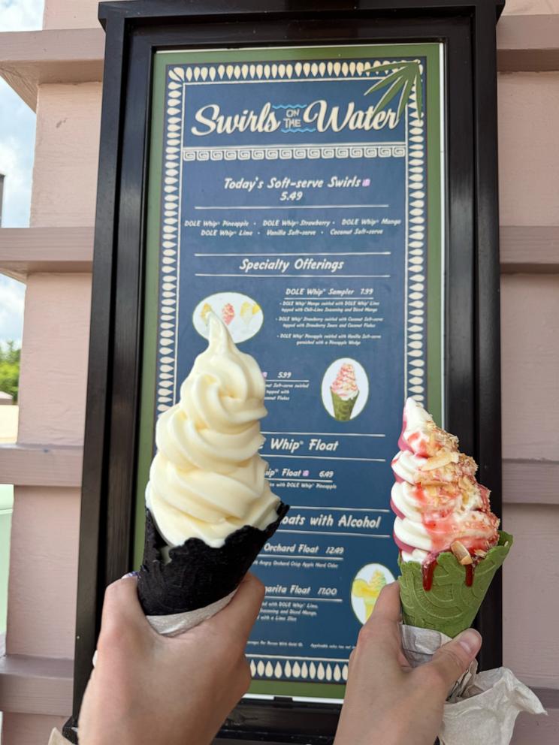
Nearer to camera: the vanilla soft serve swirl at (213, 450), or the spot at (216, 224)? Closer: the vanilla soft serve swirl at (213, 450)
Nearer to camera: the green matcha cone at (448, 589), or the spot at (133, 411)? Closer: the green matcha cone at (448, 589)
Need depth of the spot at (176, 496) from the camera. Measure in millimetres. It's 385 millimetres away.
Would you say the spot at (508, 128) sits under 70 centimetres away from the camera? Yes
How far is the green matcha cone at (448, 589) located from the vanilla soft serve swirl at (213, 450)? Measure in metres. approx 0.149 metres
